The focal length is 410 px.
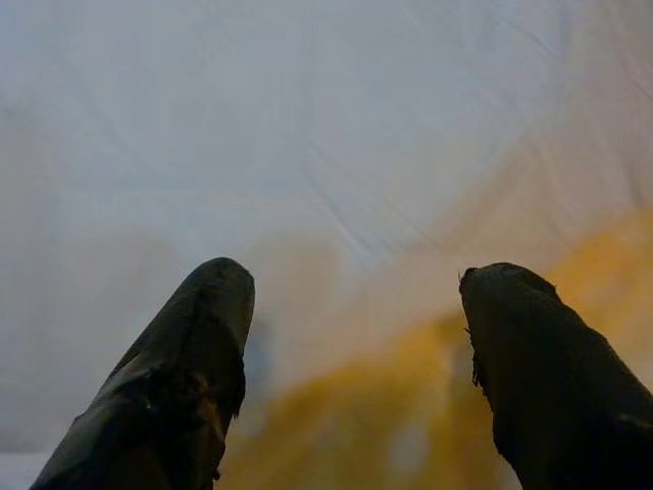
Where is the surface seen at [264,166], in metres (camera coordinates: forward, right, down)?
(0.162, -0.024, -0.030)

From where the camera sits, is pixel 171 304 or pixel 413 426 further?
pixel 413 426

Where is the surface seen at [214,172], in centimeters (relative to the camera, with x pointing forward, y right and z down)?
(15.7, -4.2, -2.7)

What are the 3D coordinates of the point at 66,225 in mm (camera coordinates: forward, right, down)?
(140, -87, -6)

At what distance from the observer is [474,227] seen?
172 millimetres

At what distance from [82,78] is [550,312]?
0.572 feet

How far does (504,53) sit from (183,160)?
0.564 feet

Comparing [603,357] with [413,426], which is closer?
[603,357]

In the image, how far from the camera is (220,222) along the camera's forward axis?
5.92 inches

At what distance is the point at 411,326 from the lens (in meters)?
0.15

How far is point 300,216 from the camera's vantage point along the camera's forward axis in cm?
15.8

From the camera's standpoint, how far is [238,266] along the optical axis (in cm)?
10.3

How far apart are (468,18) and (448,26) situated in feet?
0.05

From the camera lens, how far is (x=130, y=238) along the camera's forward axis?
0.466 ft

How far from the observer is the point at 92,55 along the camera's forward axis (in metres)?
0.16

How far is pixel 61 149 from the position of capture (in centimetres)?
14.7

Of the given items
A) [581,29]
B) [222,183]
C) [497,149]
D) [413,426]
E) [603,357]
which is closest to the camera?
[603,357]

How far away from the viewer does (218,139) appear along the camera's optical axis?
0.16 meters

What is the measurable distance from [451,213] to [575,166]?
7.7 cm

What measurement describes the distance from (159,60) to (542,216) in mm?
174

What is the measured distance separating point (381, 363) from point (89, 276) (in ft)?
0.33

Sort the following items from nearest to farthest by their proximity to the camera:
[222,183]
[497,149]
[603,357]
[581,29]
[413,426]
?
[603,357] < [413,426] < [222,183] < [497,149] < [581,29]

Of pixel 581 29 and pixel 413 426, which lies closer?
pixel 413 426
